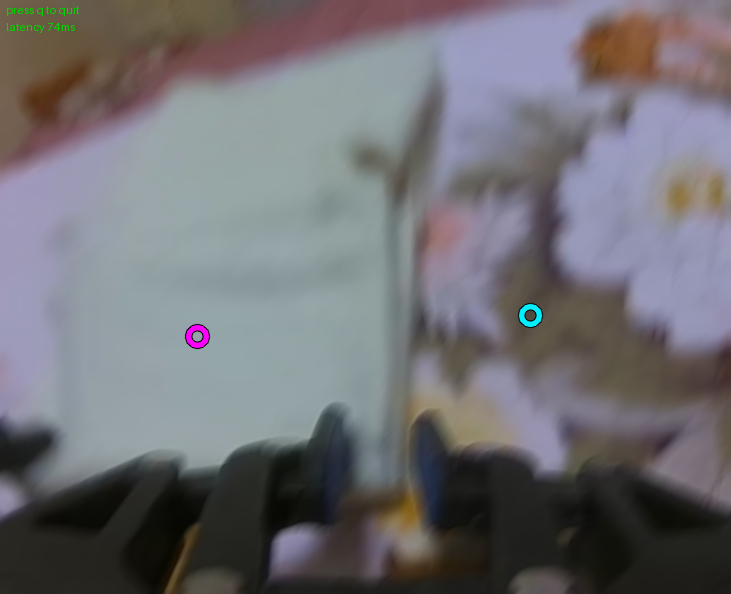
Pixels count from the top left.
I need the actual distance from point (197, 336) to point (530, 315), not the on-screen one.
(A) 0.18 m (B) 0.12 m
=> B
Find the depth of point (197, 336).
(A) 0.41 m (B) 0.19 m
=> B
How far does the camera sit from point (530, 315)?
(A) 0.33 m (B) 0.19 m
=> B
